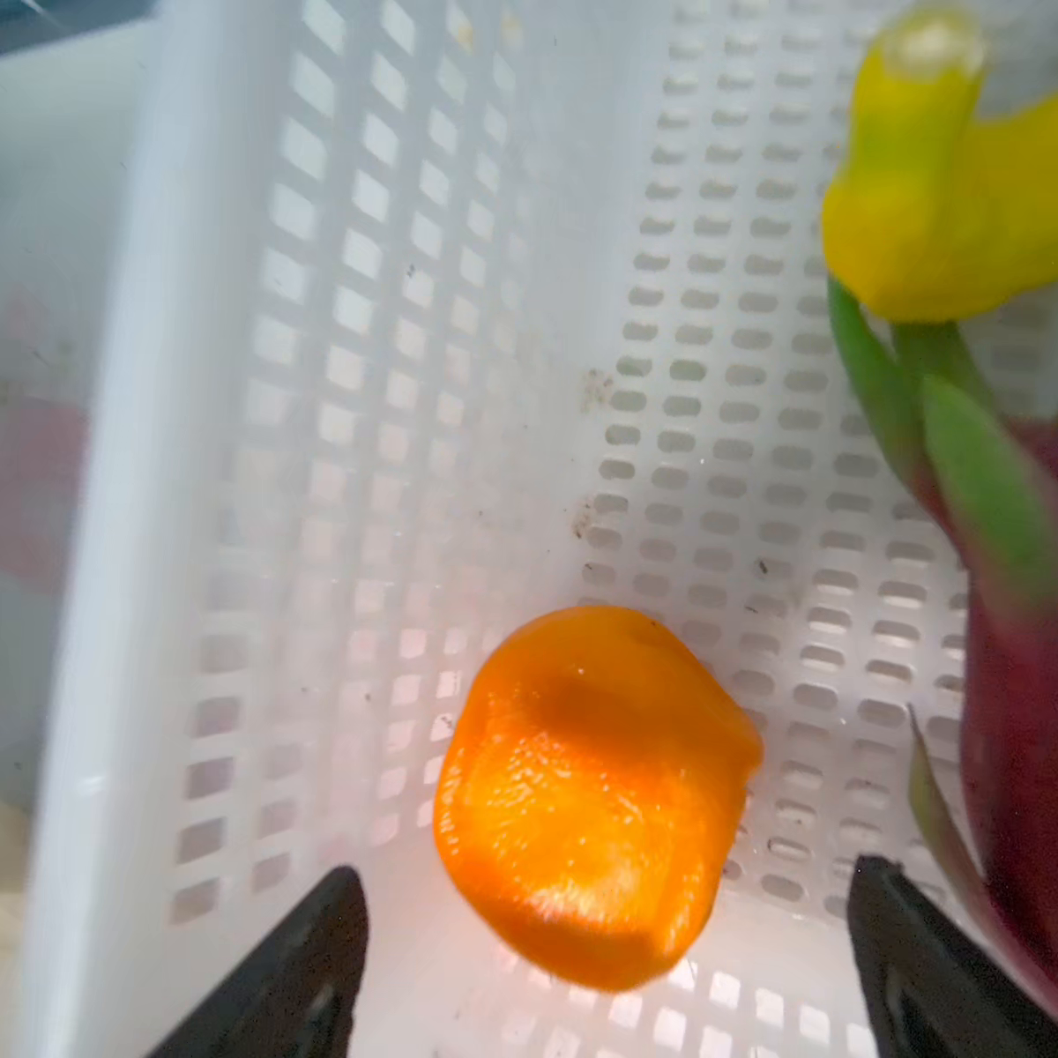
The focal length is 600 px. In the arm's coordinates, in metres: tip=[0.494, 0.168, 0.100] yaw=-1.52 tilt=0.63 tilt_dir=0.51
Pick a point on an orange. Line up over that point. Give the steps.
Orange: at (599, 805)
Spot straight below the gripper: (631, 838)
Offset right in the image ≈ -0.007 m
Offset up in the image ≈ 0.006 m
Image right, in the arm's axes = (cos(yaw), sin(yaw)) = (cos(-1.52), sin(-1.52)) = (0.051, -0.999)
Image up, in the arm's axes = (-sin(yaw), cos(yaw)) = (0.999, 0.051)
Move = offset right × image right + offset up × image up = -0.007 × (0.051, -0.999) + 0.006 × (0.999, 0.051) = (0.006, 0.007) m
New position = tip + move = (0.494, 0.168) + (0.006, 0.007) = (0.500, 0.175) m
Distance to move = √(0.006² + 0.007²) = 0.009 m
Lined up before moving (within 0.02 m)? 0.009 < 0.02, so yes
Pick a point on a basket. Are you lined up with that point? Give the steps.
Basket: at (152, 459)
Spot straight below the gripper: (631, 838)
Offset right in the image ≈ -0.062 m
Offset up in the image ≈ 0.064 m
Image right, in the arm's axes = (cos(yaw), sin(yaw)) = (cos(-1.52), sin(-1.52)) = (0.051, -0.999)
Image up, in the arm's axes = (-sin(yaw), cos(yaw)) = (0.999, 0.051)
Move = offset right × image right + offset up × image up = -0.062 × (0.051, -0.999) + 0.064 × (0.999, 0.051) = (0.061, 0.065) m
New position = tip + move = (0.494, 0.168) + (0.061, 0.065) = (0.555, 0.233) m
Distance to move = √(0.061² + 0.065²) = 0.089 m
Lined up (within 0.02 m)? 0.089 ≥ 0.02, so no
